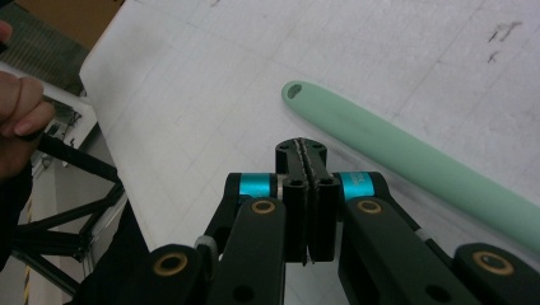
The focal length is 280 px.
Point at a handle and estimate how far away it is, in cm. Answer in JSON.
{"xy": [408, 167], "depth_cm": 8.6}
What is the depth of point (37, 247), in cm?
128.1
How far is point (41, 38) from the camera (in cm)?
215.2
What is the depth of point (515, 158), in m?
0.076
